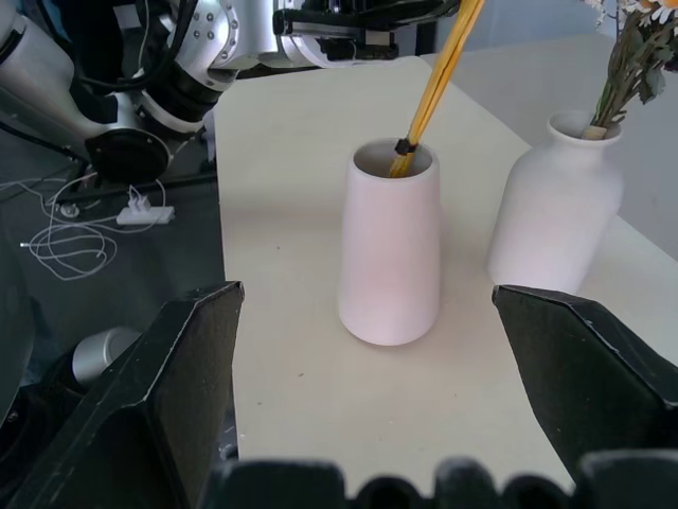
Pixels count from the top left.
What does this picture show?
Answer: A robot gripper's black jaws are open in front of a pale tabletop that holds two light-coloured vases, one with yellowish sticks and one with flowers.
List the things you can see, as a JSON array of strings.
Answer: ["pale pink vase", "bundle of yellowish sticks", "white vase", "flowers", "light tabletop", "black gripper jaws", "silver and black robot arm", "white cables"]
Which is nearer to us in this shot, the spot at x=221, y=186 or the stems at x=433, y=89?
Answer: stems at x=433, y=89
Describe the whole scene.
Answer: Two pale vases stand on a cream-coloured table, the nearer one holding a bundle of yellowish sticks and the other holding flowers. A silver and black robot arm is at the upper left, and the black jaws of a gripper frame the view from below. White cables lie in a tangle on the dark floor to the left of the table.
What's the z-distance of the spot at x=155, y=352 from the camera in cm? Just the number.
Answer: 6.4
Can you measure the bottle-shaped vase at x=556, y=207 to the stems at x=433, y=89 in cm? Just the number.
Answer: 12.6
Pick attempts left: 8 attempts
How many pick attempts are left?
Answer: There are 8 attempts left.
